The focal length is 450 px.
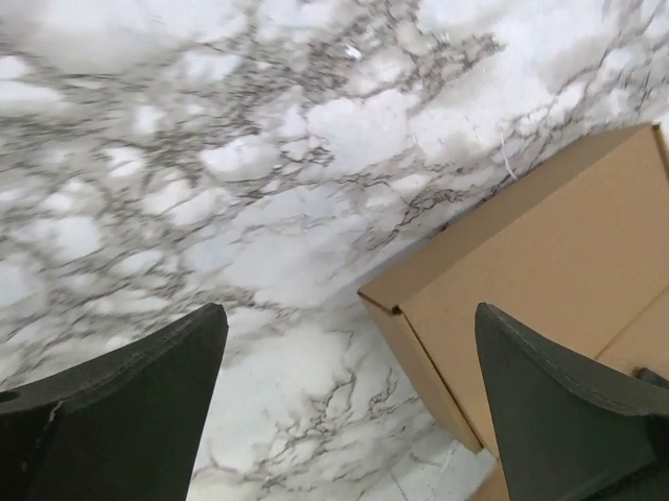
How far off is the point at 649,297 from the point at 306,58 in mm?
235

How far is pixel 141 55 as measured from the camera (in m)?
0.228

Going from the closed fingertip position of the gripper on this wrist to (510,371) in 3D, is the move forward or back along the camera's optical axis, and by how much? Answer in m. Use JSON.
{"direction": "back", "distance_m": 0.039}

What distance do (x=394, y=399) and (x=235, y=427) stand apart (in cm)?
9.7

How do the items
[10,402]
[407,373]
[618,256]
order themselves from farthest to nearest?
[407,373], [618,256], [10,402]

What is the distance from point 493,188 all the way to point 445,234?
4.7 cm

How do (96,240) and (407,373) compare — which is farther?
(407,373)

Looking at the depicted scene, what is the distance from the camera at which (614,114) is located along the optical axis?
0.919 feet

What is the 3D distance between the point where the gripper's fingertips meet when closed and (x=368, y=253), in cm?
11.8

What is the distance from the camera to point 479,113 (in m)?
0.263

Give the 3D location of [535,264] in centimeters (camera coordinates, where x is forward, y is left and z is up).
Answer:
(22.1, -10.2, -0.7)

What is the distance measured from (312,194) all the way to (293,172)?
16 millimetres

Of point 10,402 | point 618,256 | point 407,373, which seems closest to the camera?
point 10,402

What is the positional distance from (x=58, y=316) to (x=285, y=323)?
0.115 meters

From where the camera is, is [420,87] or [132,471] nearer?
[132,471]

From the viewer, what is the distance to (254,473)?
0.273 metres

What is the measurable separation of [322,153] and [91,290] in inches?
5.48

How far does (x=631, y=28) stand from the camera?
273 millimetres

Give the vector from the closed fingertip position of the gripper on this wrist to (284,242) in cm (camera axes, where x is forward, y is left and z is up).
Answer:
(10.6, 3.2, 2.5)

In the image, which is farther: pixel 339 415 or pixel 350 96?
pixel 339 415

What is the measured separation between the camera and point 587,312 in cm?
23.4

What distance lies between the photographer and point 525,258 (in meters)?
0.219

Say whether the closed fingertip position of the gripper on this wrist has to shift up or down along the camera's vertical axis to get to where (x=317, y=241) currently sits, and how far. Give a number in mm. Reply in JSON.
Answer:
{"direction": "up", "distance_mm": 25}

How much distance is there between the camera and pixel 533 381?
95 mm

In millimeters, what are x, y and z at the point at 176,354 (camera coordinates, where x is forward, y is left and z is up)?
(113, 38, -25)

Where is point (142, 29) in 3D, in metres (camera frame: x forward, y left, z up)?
(0.227, 0.092, 0.107)

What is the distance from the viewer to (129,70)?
228mm
